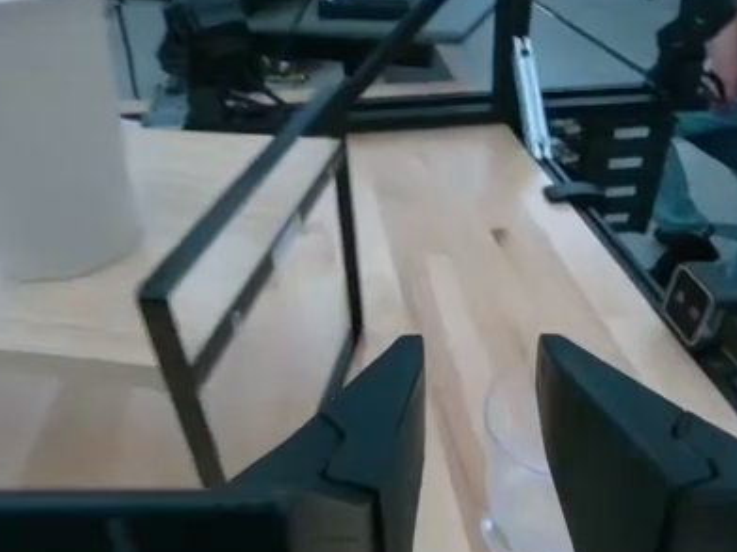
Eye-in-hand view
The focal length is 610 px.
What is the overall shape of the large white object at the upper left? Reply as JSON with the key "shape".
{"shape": "cylindrical"}

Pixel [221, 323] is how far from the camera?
around 236 mm

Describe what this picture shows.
A robot gripper's dark fingers reach toward a clear cup on a pale wooden work surface, with a black metal frame and a white cylindrical object to the left and equipment in the background.

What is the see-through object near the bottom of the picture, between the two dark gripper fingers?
A clear cup

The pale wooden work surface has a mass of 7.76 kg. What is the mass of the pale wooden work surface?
7.76 kg

